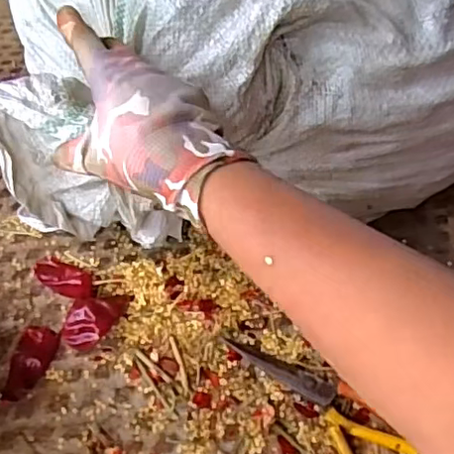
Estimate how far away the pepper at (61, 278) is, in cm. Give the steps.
Edge pixels: (34, 268), (95, 290)
Real span ≈ 5.7 cm
Span in pixels = √((95 − 34)² + (290 − 268)²) = 65 px
Focal length ≈ 590 px
Distance = focal length × real span ÷ span in pixels = 590 × 5.7 ÷ 65 = 51.7 cm
